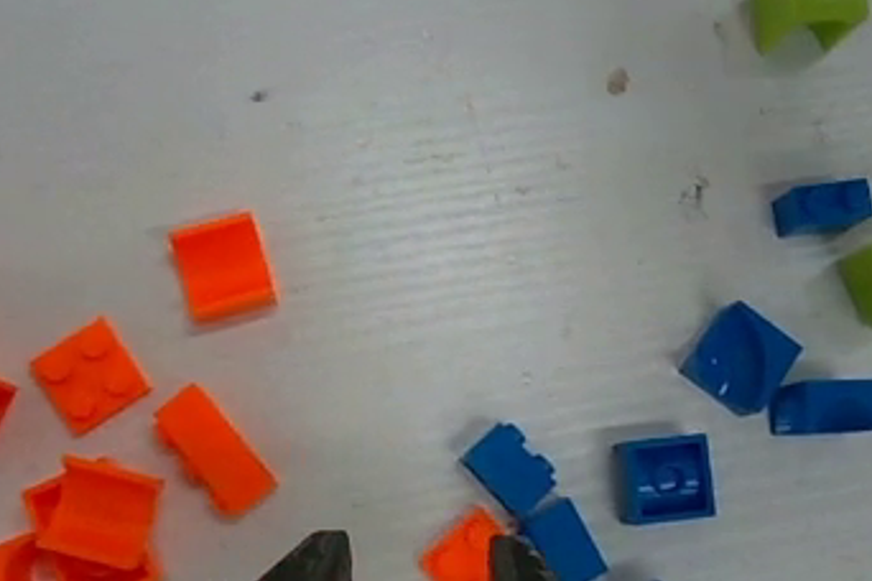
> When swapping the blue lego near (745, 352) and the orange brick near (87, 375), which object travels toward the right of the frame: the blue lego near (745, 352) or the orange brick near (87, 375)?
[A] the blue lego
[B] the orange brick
B
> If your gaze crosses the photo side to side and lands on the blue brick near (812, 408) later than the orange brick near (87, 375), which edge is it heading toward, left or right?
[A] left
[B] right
B
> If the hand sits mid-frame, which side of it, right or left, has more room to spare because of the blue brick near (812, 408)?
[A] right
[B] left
B
